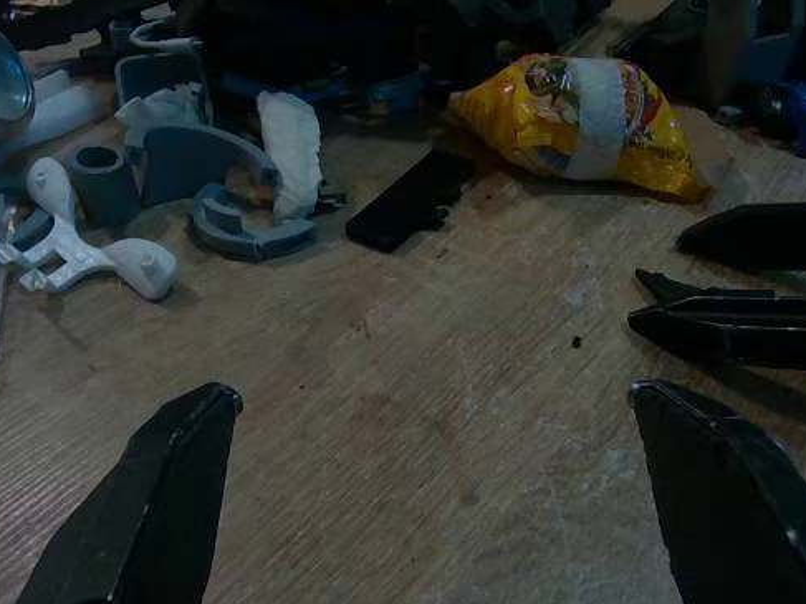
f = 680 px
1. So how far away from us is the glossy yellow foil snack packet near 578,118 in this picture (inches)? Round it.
Roughly 12 inches.
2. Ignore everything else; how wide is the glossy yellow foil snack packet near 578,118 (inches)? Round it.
I'd estimate 2 inches.
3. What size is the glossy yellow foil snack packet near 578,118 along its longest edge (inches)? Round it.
close to 5 inches
